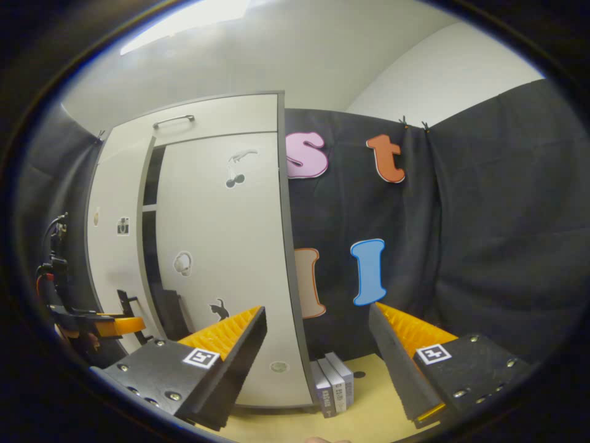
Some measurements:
**Question:** Which is the far one, the spot at <242, 159> or the spot at <409, 126>? Reply in plain English.
**Answer:** The spot at <409, 126>, by depth.

**Question:** quick check: the spot at <184, 256> or the spot at <453, 297> closer to cam? Reply in plain English.
**Answer:** The spot at <184, 256>.

**Question:** Distance between the spot at <453, 297> and the spot at <244, 261> please
Reply in plain English.
**Answer:** About 0.88 meters.

**Question:** Which of the spot at <209, 245> or the spot at <405, 362> is the shorter distance from the camera? Reply in plain English.
**Answer:** The spot at <405, 362> is closest.

**Question:** How long would a straight line from the spot at <209, 245> to the spot at <405, 362> be? Reply in plain English.
**Answer:** Straight line: 0.31 meters.

**Question:** distance the spot at <242, 159> and the spot at <409, 126>
Reply in plain English.
**Answer:** About 1.01 meters, straight-line.

**Question:** Work out how far the spot at <244, 261> is from the camera's viewpoint. Reply in plain English.
**Answer:** It's roughly 0.31 meters from the lens.

